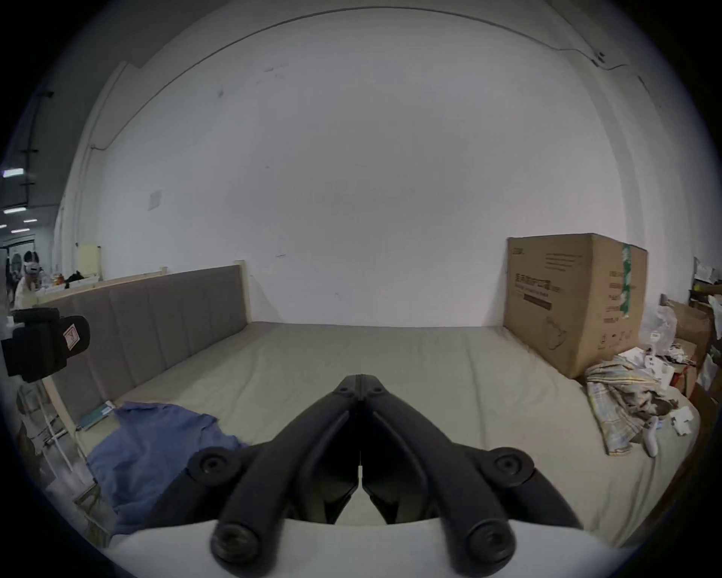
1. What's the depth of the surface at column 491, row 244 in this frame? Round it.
Somewhere near 98 cm.
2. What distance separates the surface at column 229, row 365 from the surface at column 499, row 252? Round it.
Around 136 cm.
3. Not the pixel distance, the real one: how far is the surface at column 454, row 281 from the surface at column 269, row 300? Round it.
About 103 cm.
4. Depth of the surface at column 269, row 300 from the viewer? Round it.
About 118 cm.
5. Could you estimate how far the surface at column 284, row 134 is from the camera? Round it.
Estimated at 100 cm.
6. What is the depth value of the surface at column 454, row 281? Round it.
Looks like 104 cm.
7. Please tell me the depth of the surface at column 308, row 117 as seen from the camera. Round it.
It's roughly 97 cm from the lens.
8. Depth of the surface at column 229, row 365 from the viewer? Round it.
Approximately 67 cm.
